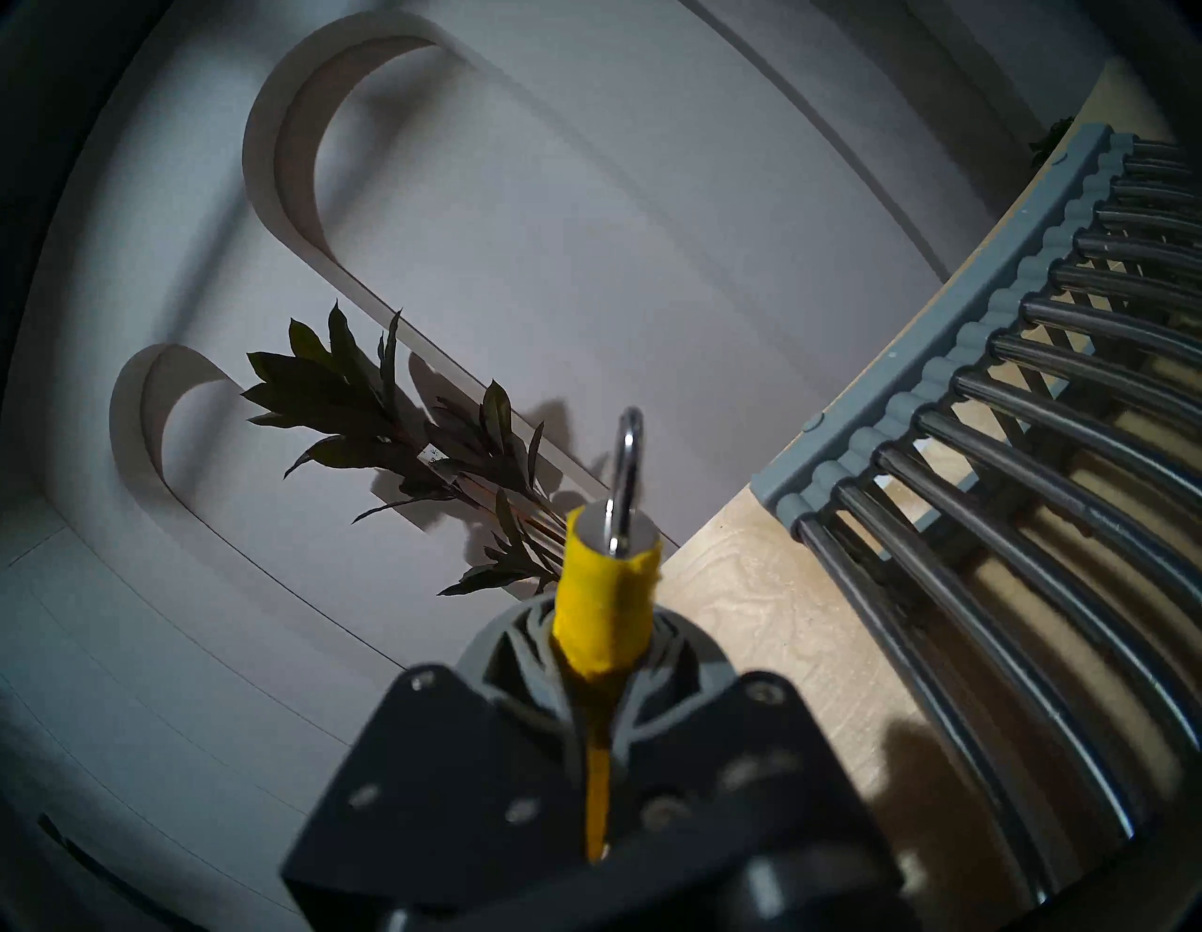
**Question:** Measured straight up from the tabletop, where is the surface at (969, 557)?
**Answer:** The surface at (969, 557) is 0.0 cm above the tabletop.

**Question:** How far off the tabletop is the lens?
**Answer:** The lens's height over the tabletop is 18.0 cm.

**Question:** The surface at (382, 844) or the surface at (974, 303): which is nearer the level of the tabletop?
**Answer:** Of the surface at (382, 844) and the surface at (974, 303), the surface at (974, 303) is lower.

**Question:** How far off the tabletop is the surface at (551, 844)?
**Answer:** Measured up from the tabletop, the surface at (551, 844) is at 14.2 cm.

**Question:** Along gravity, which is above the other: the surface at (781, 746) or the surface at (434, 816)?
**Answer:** Of the surface at (781, 746) and the surface at (434, 816), the surface at (434, 816) is higher.

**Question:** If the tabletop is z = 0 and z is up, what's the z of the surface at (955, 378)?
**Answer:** Measured up from the tabletop, the surface at (955, 378) is at 8.4 cm.

